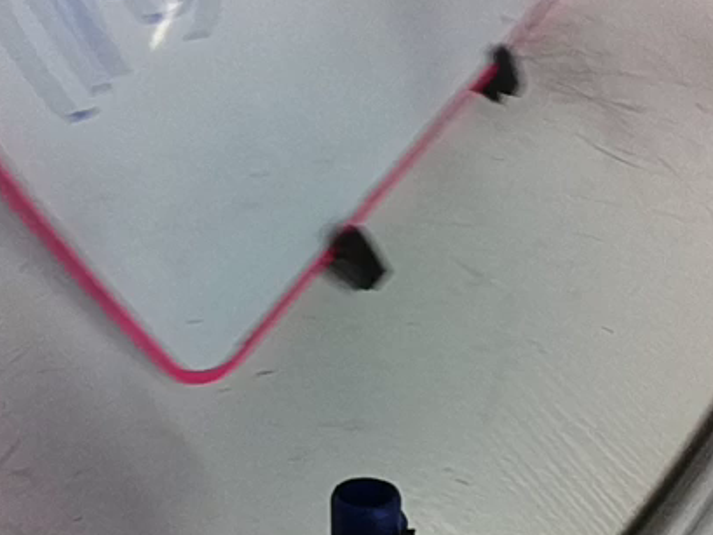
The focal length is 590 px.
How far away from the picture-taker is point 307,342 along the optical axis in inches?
11.02

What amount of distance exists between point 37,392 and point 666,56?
483 millimetres

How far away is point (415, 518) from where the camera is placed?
10.11 inches

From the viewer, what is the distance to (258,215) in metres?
0.231

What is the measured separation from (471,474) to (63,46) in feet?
0.806

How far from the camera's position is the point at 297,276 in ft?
0.839

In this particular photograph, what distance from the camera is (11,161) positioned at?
15.2 centimetres

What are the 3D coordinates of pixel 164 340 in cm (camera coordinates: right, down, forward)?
(-7.1, 2.7, 21.1)

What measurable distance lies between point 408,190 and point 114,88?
0.182m

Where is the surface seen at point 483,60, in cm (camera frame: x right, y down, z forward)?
(7.4, -12.1, 32.7)

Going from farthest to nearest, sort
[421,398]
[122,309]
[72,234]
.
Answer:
[421,398] → [122,309] → [72,234]

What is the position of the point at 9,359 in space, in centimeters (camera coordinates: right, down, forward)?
(-16.7, 4.4, 25.1)

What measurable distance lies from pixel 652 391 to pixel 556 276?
0.086 metres

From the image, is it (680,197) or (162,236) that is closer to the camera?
(162,236)

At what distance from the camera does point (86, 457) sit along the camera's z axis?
0.242 meters

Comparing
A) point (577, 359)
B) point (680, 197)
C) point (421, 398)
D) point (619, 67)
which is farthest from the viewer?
point (619, 67)

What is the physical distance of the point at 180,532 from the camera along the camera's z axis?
0.238 meters

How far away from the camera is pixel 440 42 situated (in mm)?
291

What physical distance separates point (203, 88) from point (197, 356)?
0.102 m

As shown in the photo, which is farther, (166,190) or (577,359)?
(577,359)

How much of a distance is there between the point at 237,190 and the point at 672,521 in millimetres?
271

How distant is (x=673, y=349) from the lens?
0.312m

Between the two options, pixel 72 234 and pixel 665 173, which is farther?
pixel 665 173
